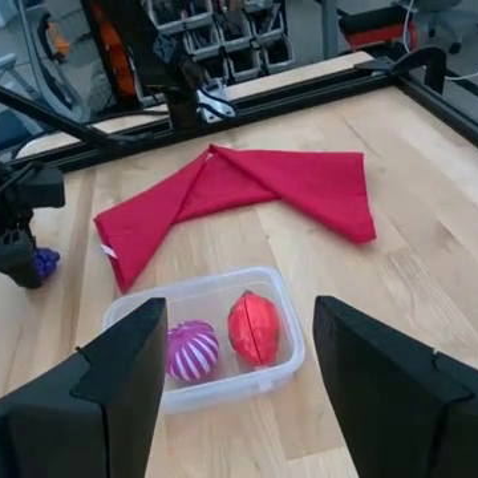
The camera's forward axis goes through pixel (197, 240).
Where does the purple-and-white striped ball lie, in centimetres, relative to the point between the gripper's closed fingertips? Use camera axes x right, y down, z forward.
[-1.6, 6.9, 26.5]
